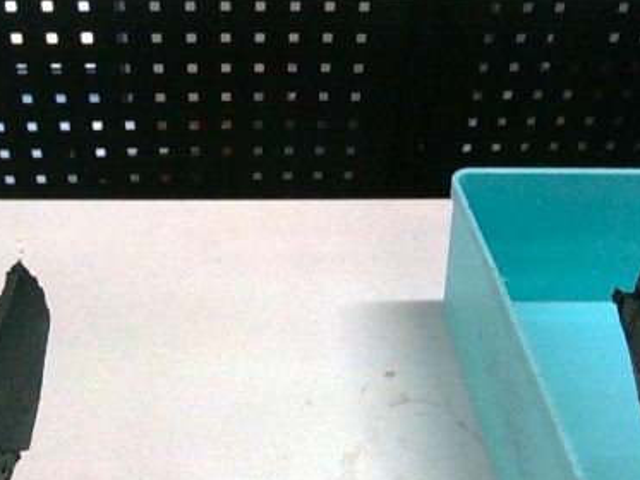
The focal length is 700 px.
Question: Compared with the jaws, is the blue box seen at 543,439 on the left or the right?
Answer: It's right for the blue box seen at 543,439.

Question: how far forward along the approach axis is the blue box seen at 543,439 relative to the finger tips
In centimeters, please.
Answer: Roughly 9.9 cm ahead of the tips.

